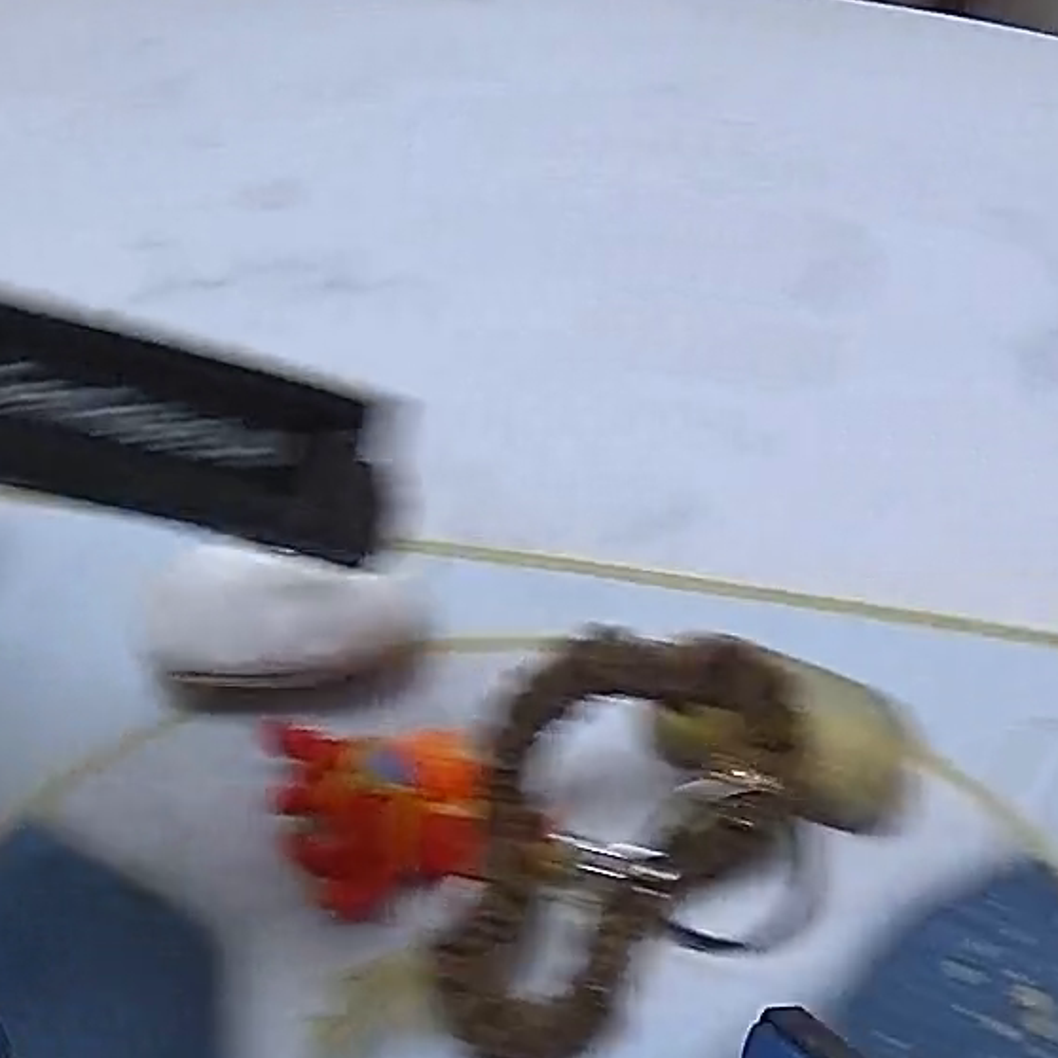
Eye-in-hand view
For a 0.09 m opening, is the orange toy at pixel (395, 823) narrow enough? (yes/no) Yes
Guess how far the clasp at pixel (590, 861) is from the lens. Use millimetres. Estimated at 246 mm.
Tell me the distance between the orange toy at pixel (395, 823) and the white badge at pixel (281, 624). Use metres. I'd say 0.045 m.
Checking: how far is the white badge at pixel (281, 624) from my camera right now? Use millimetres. About 265 mm.
